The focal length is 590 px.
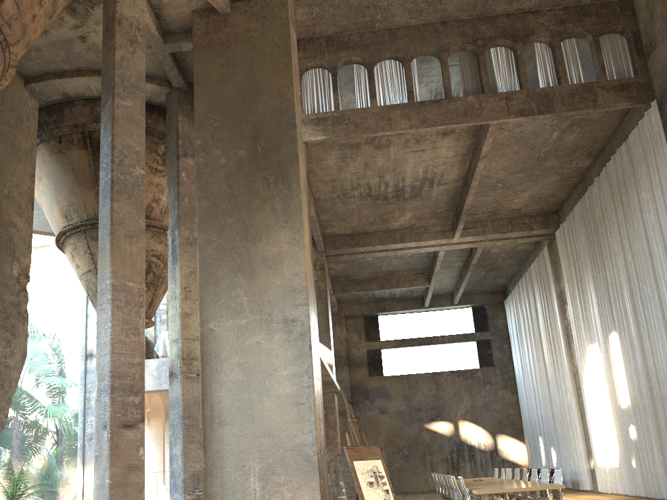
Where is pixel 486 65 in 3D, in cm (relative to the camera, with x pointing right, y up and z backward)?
(356, 426, -1457)

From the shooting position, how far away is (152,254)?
8.61m

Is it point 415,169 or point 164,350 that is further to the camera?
point 415,169

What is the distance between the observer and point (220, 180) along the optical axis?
6.30 m

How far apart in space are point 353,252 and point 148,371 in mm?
10290

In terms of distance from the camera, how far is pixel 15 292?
22.9 feet

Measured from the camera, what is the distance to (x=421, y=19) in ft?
49.2

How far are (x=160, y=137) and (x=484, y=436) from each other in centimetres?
2354

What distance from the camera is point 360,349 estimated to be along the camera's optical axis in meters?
29.3

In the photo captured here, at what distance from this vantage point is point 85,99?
322 inches

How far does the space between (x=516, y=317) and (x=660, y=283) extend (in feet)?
43.8

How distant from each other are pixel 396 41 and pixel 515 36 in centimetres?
278

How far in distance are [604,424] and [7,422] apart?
1730 inches

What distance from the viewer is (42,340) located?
44794mm

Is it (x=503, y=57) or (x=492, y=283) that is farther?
(x=492, y=283)

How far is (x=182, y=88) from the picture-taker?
8084 millimetres

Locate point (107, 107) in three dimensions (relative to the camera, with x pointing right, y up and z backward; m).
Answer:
(-2.16, 1.35, -5.90)

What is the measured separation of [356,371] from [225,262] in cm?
2378

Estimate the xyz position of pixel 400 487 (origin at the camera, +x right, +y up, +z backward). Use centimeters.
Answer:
(318, -1112, -2682)

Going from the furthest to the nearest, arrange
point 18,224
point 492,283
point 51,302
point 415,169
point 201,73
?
1. point 51,302
2. point 492,283
3. point 415,169
4. point 18,224
5. point 201,73

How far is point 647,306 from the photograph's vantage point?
46.6 feet

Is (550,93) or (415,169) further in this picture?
(415,169)

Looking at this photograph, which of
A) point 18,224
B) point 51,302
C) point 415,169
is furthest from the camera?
point 51,302
